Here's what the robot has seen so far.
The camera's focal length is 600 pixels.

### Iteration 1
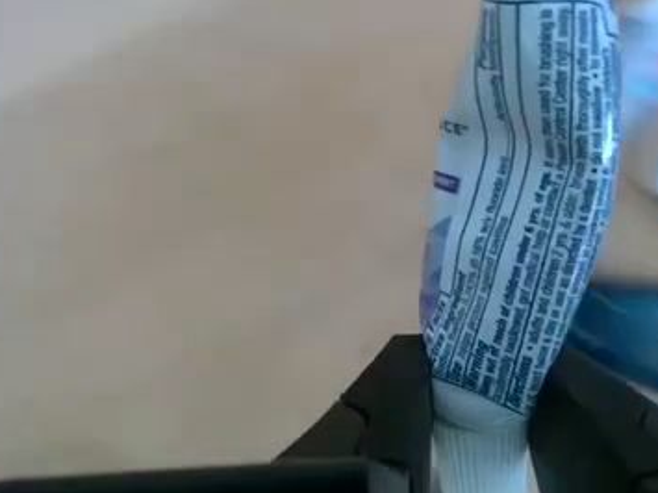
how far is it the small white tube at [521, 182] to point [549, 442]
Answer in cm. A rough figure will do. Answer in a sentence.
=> A string stretched from the small white tube at [521, 182] to point [549, 442] would measure 4 cm.
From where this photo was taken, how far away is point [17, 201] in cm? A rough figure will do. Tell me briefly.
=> Along the camera's viewing axis, point [17, 201] is 15 cm out.
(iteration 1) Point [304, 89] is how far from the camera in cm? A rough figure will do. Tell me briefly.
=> Point [304, 89] sits 16 cm from the camera.
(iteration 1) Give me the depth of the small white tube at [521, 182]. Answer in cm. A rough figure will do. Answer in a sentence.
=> The small white tube at [521, 182] appears at a camera distance of 8 cm.

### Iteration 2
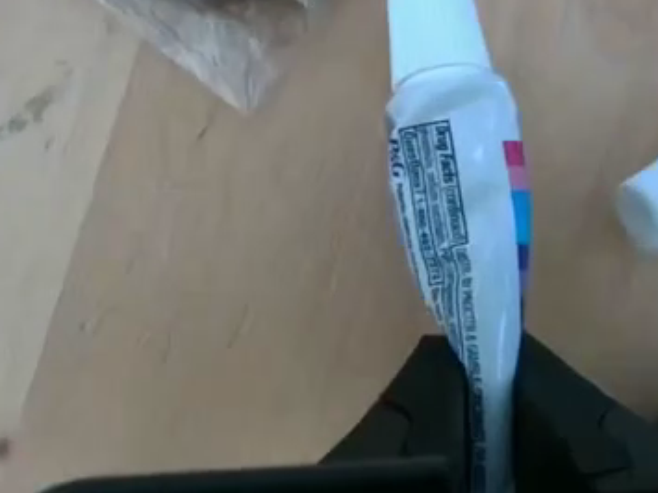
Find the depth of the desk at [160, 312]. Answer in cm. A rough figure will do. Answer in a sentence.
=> Along the camera's viewing axis, the desk at [160, 312] is 12 cm out.
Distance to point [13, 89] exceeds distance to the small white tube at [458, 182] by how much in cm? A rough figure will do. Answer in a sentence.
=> How much farther point [13, 89] is than the small white tube at [458, 182] from the camera: 3 cm.
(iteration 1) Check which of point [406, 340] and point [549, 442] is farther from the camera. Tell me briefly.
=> For point [406, 340] versus point [549, 442], the deeper object is point [406, 340].

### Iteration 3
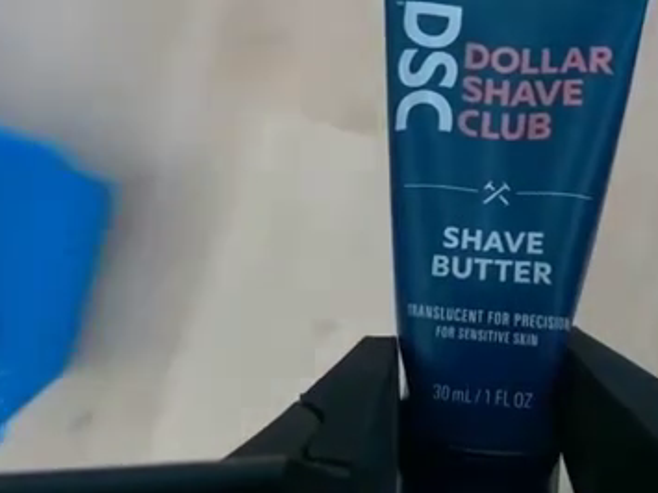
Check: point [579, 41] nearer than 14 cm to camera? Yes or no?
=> Yes.
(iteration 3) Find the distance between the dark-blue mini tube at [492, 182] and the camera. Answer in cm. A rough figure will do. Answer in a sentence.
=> The distance from the camera to the dark-blue mini tube at [492, 182] comes out to 8 cm.
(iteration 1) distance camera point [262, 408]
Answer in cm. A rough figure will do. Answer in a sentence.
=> From where the picture was taken, point [262, 408] is about 17 cm away.
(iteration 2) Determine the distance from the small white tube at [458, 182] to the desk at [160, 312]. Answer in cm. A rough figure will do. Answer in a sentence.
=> The distance of the small white tube at [458, 182] from the desk at [160, 312] is about 6 cm.
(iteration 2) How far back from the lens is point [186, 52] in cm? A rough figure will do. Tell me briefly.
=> In camera coordinates, point [186, 52] has a depth of 12 cm.
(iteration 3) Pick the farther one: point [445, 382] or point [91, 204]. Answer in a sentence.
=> Between point [445, 382] and point [91, 204], the greater distance from the camera belongs to point [91, 204].
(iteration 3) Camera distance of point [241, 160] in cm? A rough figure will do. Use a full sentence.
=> The distance from the camera to point [241, 160] comes out to 27 cm.
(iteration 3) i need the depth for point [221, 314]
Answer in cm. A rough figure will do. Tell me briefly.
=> Point [221, 314] is at a depth of 27 cm.
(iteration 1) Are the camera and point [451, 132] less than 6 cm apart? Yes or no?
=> No.
